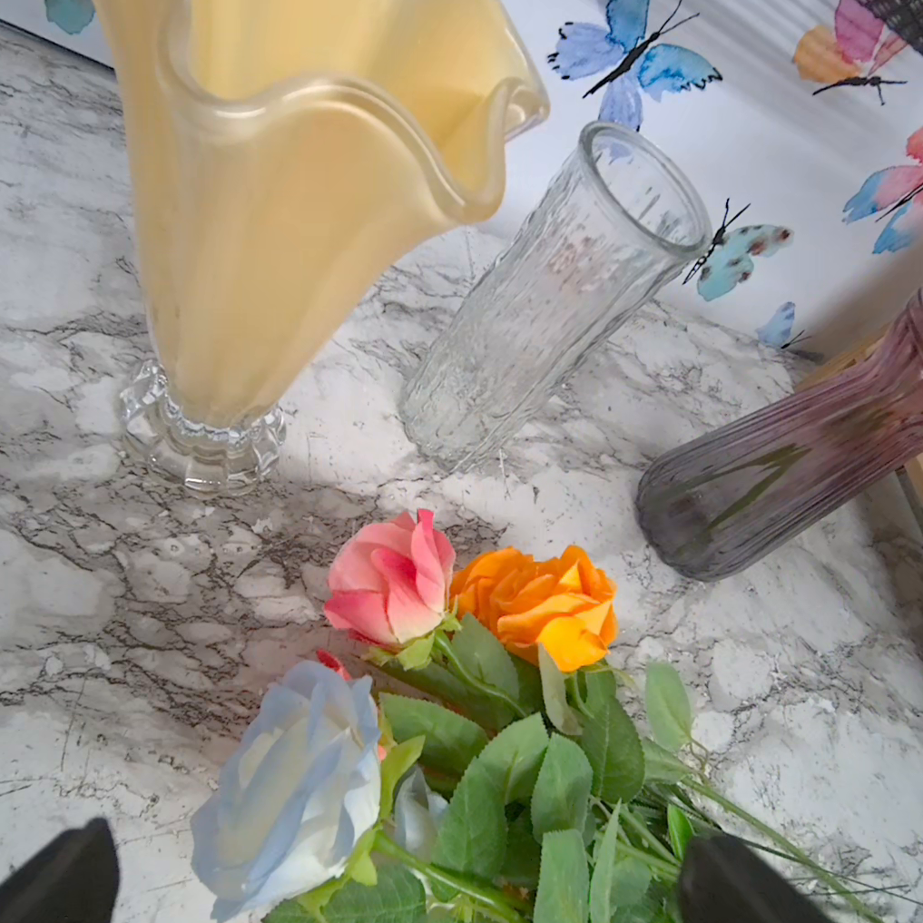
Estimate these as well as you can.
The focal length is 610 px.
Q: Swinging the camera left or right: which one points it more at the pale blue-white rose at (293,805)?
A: Left
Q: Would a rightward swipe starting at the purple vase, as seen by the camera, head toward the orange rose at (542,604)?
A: No
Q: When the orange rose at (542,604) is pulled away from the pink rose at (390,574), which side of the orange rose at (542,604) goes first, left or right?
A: Right
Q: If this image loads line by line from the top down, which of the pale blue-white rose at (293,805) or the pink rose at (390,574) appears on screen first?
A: The pink rose
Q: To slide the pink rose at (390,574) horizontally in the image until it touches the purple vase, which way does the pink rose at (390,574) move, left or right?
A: Right
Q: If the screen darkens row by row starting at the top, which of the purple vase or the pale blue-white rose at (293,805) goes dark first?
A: The purple vase
